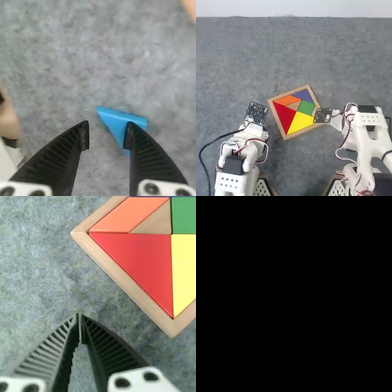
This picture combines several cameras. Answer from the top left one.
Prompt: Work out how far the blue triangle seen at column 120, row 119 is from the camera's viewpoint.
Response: 12.4 cm.

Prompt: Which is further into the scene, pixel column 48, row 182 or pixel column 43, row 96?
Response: Pixel column 43, row 96.

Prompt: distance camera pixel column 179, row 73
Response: 11.0 cm.

